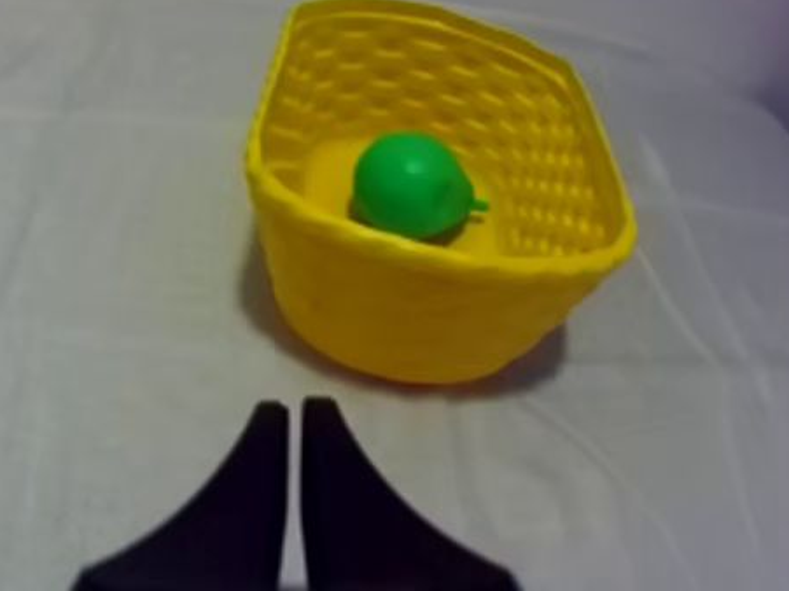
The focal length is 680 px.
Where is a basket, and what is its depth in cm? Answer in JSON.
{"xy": [413, 310], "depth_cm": 27.4}
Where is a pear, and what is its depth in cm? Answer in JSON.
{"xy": [411, 180], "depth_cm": 35.3}
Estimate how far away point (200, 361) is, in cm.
31.7
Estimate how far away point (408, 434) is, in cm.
31.2
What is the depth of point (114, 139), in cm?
41.2
